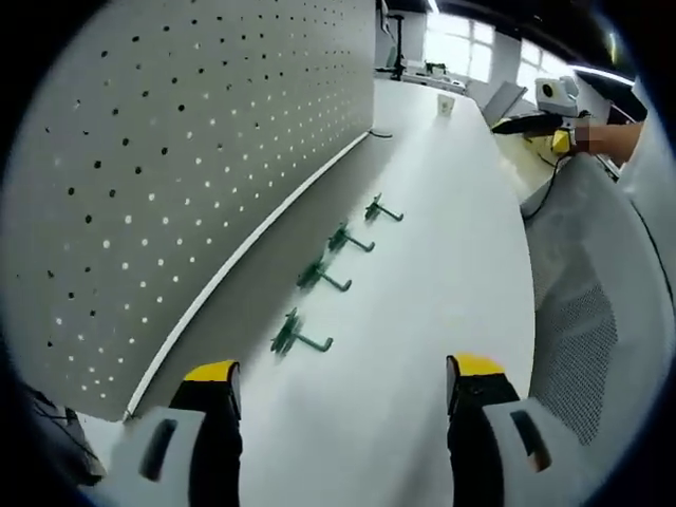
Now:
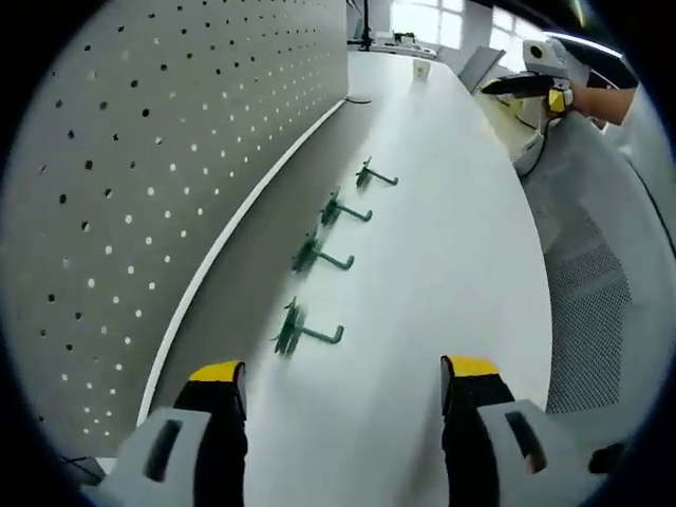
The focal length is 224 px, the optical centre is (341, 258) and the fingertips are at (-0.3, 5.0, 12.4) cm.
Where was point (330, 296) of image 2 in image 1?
[327, 311]
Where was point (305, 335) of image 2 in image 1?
[300, 341]
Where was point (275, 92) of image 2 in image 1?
[296, 117]
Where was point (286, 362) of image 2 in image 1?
[280, 363]
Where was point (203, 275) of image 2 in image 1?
[209, 292]
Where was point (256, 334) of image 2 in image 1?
[255, 337]
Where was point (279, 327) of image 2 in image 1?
[277, 330]
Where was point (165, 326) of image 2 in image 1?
[167, 333]
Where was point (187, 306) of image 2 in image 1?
[190, 318]
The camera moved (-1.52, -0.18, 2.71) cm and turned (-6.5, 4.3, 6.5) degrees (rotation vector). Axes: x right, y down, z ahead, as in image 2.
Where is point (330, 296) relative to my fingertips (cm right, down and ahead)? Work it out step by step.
Same point in image 1: (327, 311)
Lens distortion: small
Without the rotation = (327, 311) rotated by (6.5, -4.3, -6.5) degrees = (315, 287)
Shift in x = 315 - 330 = -15 px
Pixels from centre = 315 - 341 = -26 px
Depth = (focal length * move right - pixels from centre * move ahead) / shift = (224 * (-1.52) - (-26) * 2.71) / (-15) = (-340.48 - (-70.46)) / (-15) = -270.02 / (-15) = 18.0 cm
Right of the camera = (x - centre x) * depth / focal length = (330 - 341) * 18.0 / 224 = -0.9 cm
Down from the camera = (y - centre y) * depth / focal length = (296 - 258) * 18.0 / 224 = 3.1 cm
From the fingertips = (right, down, depth) - fingertips = (-0.9, 3.1, 18.0) - (-0.3, 5.0, 12.4) = (-0.6, -1.9, 5.6) cm
Between the fingers? no
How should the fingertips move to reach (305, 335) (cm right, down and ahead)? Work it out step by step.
Same point in image 1: (300, 341)
Lens distortion: too large to triangulate
Depth by eye: about 16.1 cm
Right of the camera: about -2.7 cm
Down from the camera: about 5.8 cm
From the fingertips = (right, down, depth) - fingertips = (-2.7, 5.8, 16.1) - (-0.3, 5.0, 12.4) = (-2.4, 0.8, 3.7) cm
Between the fingers? no
